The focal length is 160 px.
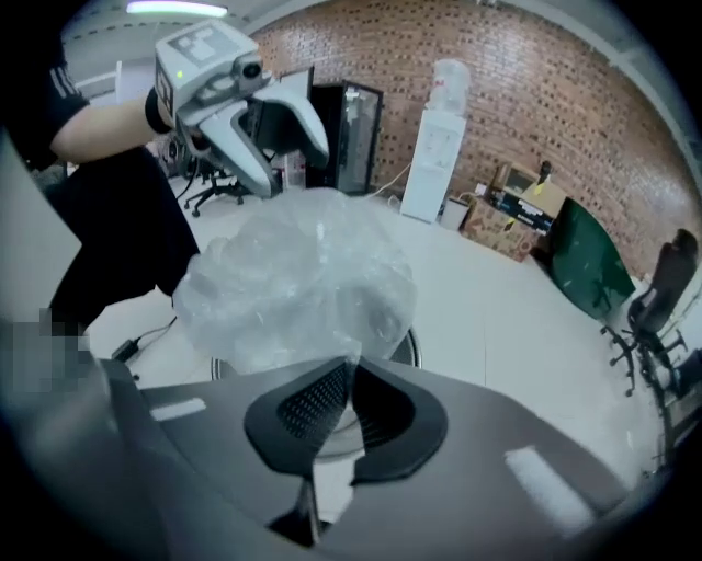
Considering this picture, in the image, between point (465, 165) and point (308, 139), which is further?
point (465, 165)

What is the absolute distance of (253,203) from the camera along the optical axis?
4.112 feet

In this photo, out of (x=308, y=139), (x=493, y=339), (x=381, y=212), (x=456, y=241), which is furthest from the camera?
(x=381, y=212)

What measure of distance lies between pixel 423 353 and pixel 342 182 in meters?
1.558

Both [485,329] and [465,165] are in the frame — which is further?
[465,165]

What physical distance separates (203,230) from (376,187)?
1643mm

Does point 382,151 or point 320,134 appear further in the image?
point 382,151

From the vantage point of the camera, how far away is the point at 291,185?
5.703 ft

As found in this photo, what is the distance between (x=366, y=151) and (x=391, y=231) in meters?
0.960

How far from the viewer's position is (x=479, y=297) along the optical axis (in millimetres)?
684

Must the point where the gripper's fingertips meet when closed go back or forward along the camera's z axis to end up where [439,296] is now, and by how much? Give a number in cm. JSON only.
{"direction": "forward", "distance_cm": 56.0}

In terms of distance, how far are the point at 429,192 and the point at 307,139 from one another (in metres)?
1.297

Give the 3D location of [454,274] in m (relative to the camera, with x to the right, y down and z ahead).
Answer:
(0.549, -0.003, 0.793)

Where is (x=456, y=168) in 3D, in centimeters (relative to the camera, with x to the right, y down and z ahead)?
(97.7, -98.8, 121.9)

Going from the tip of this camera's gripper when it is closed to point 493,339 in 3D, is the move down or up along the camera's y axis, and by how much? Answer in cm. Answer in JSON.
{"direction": "down", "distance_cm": 20.3}

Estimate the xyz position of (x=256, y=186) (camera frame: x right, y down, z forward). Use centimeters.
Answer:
(-8.0, -7.5, 11.9)

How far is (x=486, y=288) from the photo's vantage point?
29.02 inches

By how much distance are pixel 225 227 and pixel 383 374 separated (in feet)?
4.138

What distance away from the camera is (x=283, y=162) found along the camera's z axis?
1.475m

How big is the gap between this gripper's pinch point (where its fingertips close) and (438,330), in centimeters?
55.7

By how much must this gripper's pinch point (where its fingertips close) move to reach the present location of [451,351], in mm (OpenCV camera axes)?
(345, 204, 373)

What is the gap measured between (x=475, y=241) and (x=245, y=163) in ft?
5.040

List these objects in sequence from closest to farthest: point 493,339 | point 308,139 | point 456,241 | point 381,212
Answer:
point 308,139 → point 493,339 → point 456,241 → point 381,212

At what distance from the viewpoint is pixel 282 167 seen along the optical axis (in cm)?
150.8

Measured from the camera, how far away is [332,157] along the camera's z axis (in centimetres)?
132.7

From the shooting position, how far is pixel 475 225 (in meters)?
1.093

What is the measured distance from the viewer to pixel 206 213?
108.9 centimetres
